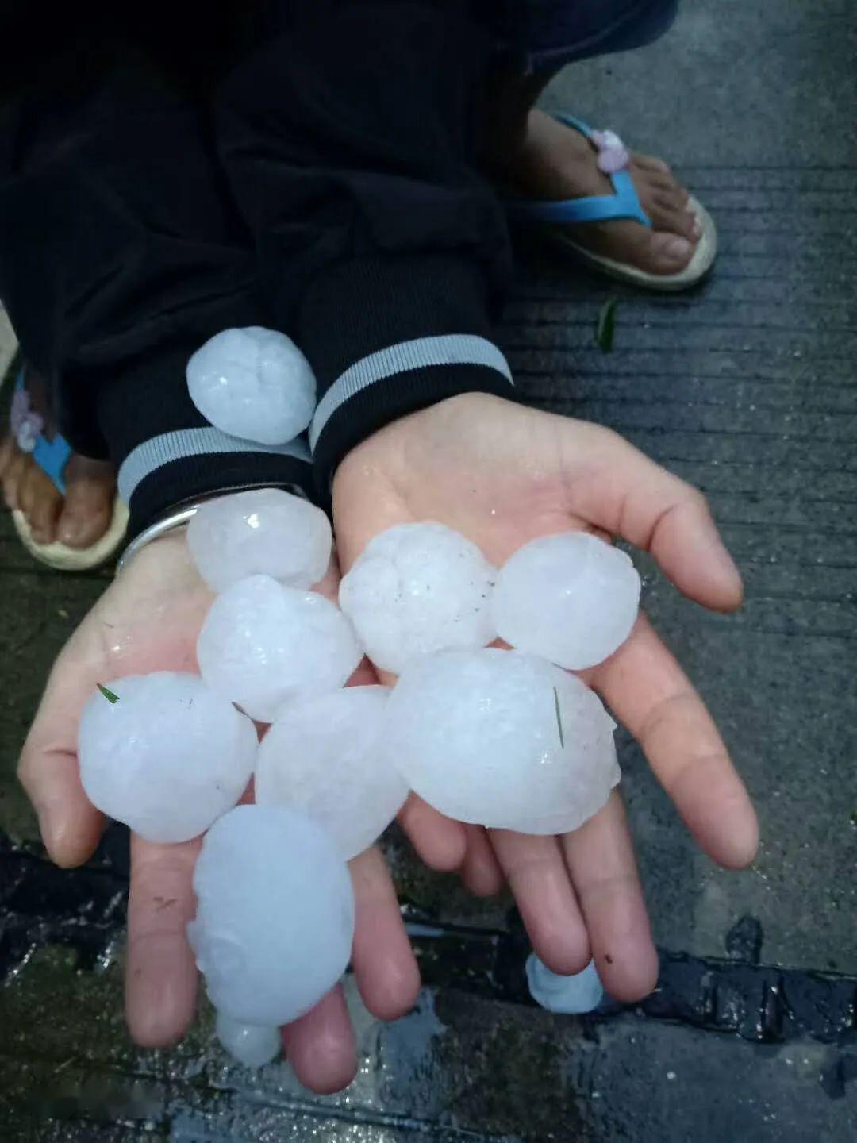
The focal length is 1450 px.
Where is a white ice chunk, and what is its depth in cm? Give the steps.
Location: (501, 740)
Edge pixels: (390, 701), (616, 781)
Size in pixels = √((616 − 390)² + (781 − 701)²) = 240 px
True size ≈ 7.2 cm
Depth = focal length × true size / size in pixels = 1450 × 7.2 / 240 = 43.5 cm
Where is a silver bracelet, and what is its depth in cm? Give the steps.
Location: (186, 517)
Edge pixels: (117, 560), (297, 485)
Size in pixels = √((297 − 117)² + (560 − 485)²) = 195 px
True size ≈ 6.8 cm
Depth = focal length × true size / size in pixels = 1450 × 6.8 / 195 = 50.6 cm
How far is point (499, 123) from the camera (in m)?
0.656
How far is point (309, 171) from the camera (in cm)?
53.7
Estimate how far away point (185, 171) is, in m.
0.566
